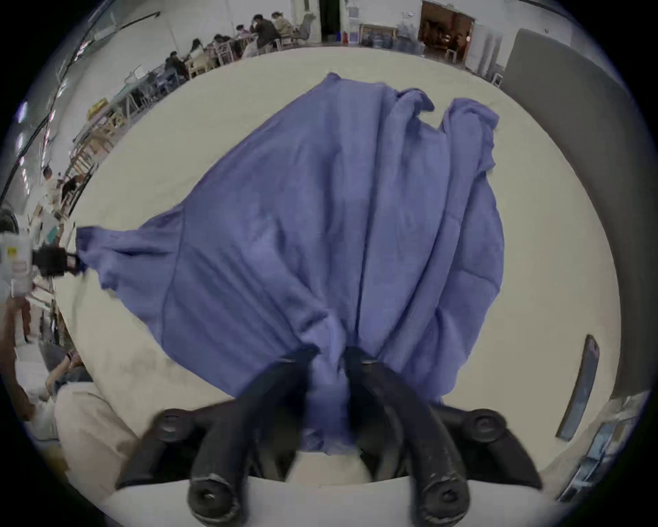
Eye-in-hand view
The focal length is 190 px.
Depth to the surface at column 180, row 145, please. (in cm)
25 cm.
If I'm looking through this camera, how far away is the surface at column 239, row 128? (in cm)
24 cm.
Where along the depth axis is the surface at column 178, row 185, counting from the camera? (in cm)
20 cm.
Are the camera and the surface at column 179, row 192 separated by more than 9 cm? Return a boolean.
True
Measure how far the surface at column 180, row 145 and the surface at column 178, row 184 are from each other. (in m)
0.13 m.
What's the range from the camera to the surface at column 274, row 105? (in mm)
253 mm.
